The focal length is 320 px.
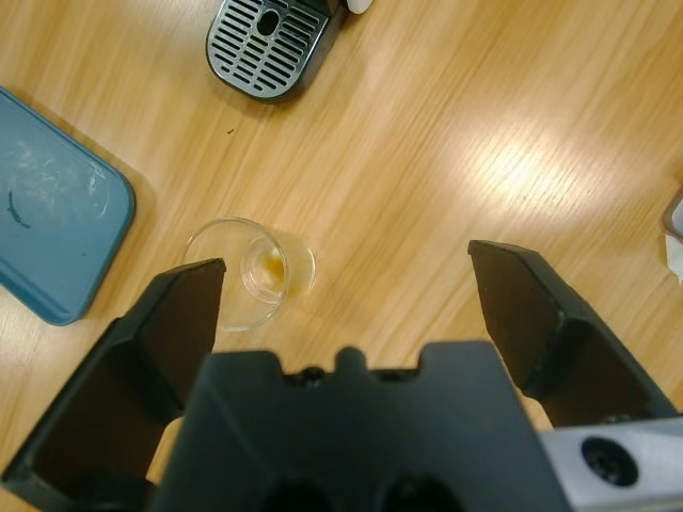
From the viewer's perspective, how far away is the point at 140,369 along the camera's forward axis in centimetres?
7.5

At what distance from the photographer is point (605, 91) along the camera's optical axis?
0.749 feet

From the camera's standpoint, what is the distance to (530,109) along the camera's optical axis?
0.237 meters

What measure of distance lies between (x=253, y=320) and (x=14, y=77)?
1.137 feet

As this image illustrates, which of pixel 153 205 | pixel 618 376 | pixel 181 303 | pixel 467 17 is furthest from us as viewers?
pixel 153 205

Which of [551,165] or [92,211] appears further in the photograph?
[92,211]

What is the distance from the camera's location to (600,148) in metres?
0.233

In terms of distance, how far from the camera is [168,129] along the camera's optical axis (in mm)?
281

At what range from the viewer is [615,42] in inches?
8.79

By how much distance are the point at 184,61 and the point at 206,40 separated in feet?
0.145

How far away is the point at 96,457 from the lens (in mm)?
62

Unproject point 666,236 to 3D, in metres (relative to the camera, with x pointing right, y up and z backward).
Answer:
(0.236, 0.030, -0.230)

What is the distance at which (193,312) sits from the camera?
96 millimetres

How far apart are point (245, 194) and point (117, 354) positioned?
22.9 cm

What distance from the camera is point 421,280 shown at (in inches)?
10.37

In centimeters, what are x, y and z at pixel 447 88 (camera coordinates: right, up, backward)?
(7.6, 14.6, -24.4)

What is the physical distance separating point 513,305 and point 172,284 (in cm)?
9.7

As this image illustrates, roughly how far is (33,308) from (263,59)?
325 millimetres

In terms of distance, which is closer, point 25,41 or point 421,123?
point 421,123

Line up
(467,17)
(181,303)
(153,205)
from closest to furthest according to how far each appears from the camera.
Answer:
(181,303) → (467,17) → (153,205)

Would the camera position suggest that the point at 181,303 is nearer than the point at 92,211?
Yes

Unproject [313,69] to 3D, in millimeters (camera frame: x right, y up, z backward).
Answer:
(-27, 160, -245)

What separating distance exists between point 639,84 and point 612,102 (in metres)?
0.024
